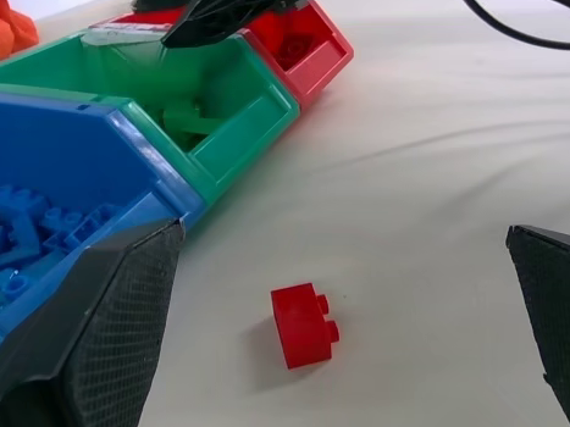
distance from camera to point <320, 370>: 0.197 meters
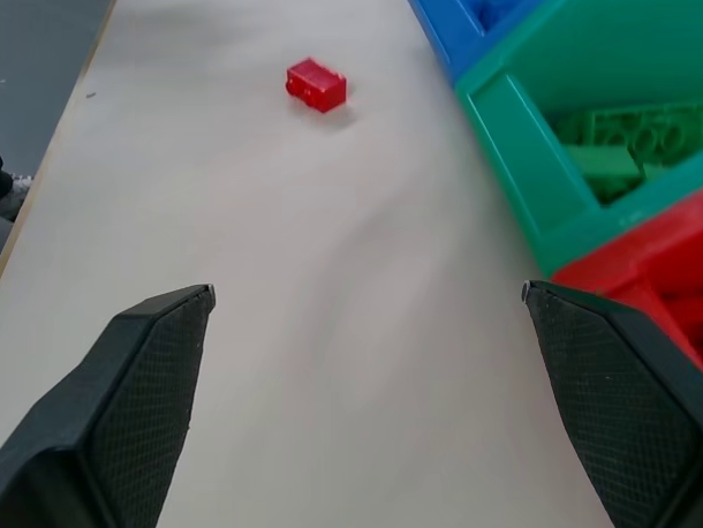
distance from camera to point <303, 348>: 0.183 meters
